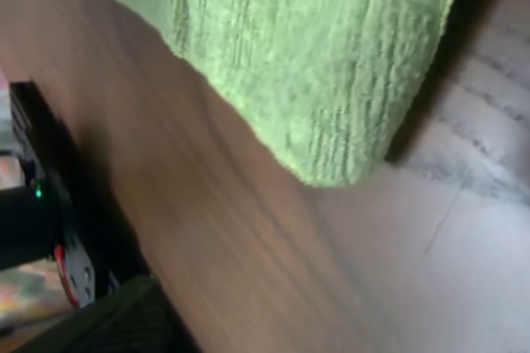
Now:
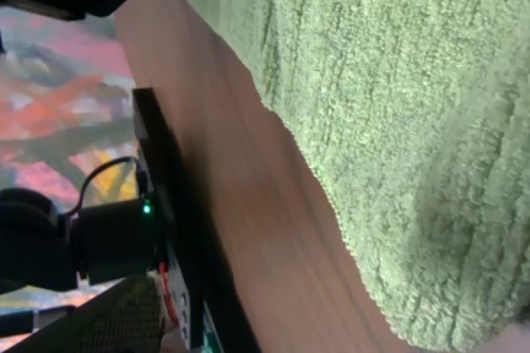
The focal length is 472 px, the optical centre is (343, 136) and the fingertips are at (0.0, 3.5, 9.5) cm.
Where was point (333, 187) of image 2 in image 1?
[244, 101]
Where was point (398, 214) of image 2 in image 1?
[302, 84]
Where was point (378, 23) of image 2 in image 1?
out of view
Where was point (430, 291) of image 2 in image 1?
[328, 127]
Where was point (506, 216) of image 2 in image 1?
[375, 48]
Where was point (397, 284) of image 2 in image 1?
[303, 134]
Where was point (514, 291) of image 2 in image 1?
[385, 112]
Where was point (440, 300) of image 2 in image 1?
[336, 132]
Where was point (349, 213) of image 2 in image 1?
[260, 111]
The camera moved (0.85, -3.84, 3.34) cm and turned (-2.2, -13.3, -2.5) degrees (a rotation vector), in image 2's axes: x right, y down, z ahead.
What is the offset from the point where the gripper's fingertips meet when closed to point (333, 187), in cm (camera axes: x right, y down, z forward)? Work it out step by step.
Match in image 1: (244, 101)
Lens distortion: small
Without the rotation = (244, 101) rotated by (2.2, 13.3, 2.5) degrees = (357, 82)
Disparity in y = 82 - 187 = -105 px
Pixels from centre = 82 - 136 = -54 px
Depth = (focal length × move down - pixels from centre × move ahead) / disparity = (472 × (-3.84) - (-54) × 3.34) / (-105) = (-1812.48 - (-180.36)) / (-105) = -1632.12 / (-105) = 15.5 cm
Right of the camera = (x - centre x) × depth / focal length = (333 - 343) × 15.5 / 472 = -0.3 cm
Down from the camera = (y - centre y) × depth / focal length = (187 - 136) × 15.5 / 472 = 1.7 cm
From the fingertips = (right, down, depth) - fingertips = (-0.3, 1.7, 15.5) - (0.0, 3.5, 9.5) = (-0.3, -1.8, 6.0) cm
If I closed now, would that point be between the fingertips? no
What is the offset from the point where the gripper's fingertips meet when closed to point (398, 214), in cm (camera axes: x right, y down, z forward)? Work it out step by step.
Match in image 1: (302, 84)
Lens distortion: small
Without the rotation = (302, 84) rotated by (2.2, 13.3, 2.5) degrees = (415, 66)
Disparity in y = 66 - 214 = -148 px
Pixels from centre = 66 - 136 = -70 px
Depth = (focal length × move down - pixels from centre × move ahead) / disparity = (472 × (-3.84) - (-70) × 3.34) / (-148) = (-1812.48 - (-233.8)) / (-148) = -1578.68 / (-148) = 10.7 cm
Right of the camera = (x - centre x) × depth / focal length = (398 - 343) × 10.7 / 472 = 1.2 cm
Down from the camera = (y - centre y) × depth / focal length = (214 - 136) × 10.7 / 472 = 1.8 cm
From the fingertips = (right, down, depth) - fingertips = (1.2, 1.8, 10.7) - (0.0, 3.5, 9.5) = (1.2, -1.7, 1.2) cm
If I closed now, would that point be between the fingertips? no
